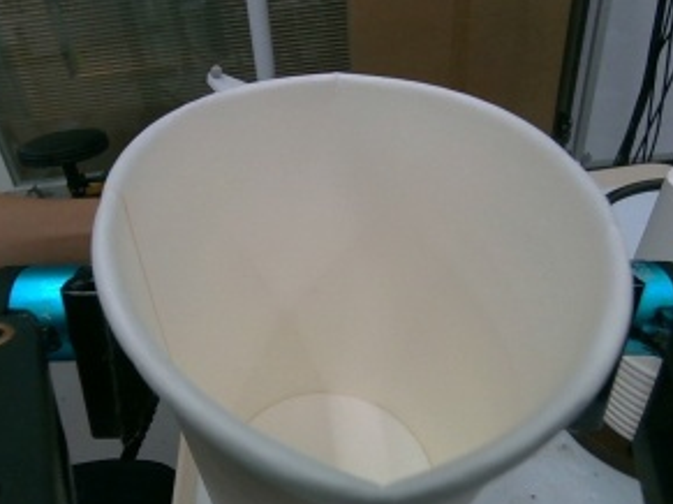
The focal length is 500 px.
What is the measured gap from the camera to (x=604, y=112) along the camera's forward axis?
219.1 cm

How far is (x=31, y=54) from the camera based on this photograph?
2.180m

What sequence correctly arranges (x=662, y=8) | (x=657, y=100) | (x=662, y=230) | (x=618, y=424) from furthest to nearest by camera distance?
(x=657, y=100) > (x=662, y=8) > (x=618, y=424) > (x=662, y=230)

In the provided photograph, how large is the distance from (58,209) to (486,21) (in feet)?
6.182

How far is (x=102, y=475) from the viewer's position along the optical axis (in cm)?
49.1

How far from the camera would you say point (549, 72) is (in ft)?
6.686

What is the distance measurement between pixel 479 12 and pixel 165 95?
144.3 centimetres

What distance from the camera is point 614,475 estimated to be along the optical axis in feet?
0.914

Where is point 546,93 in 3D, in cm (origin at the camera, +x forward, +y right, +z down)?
(207.8, 82.7, -62.7)

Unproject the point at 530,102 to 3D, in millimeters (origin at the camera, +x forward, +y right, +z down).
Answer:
(2090, 769, -595)

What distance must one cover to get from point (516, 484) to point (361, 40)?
6.057ft

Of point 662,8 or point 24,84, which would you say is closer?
point 662,8

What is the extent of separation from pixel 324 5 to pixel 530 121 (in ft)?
3.175

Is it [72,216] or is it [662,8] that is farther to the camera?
[662,8]

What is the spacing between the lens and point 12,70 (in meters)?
2.194

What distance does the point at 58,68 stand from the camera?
223.1 cm

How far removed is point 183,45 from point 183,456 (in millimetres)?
2358

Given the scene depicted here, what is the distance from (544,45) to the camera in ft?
6.505

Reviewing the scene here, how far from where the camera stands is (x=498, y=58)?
198.2 centimetres

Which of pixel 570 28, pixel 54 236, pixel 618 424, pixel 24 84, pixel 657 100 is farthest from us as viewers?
pixel 24 84

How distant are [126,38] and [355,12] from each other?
1111 millimetres

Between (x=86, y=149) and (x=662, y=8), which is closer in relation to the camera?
(x=662, y=8)

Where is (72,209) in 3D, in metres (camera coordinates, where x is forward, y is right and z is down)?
(0.402, -0.221, -0.036)
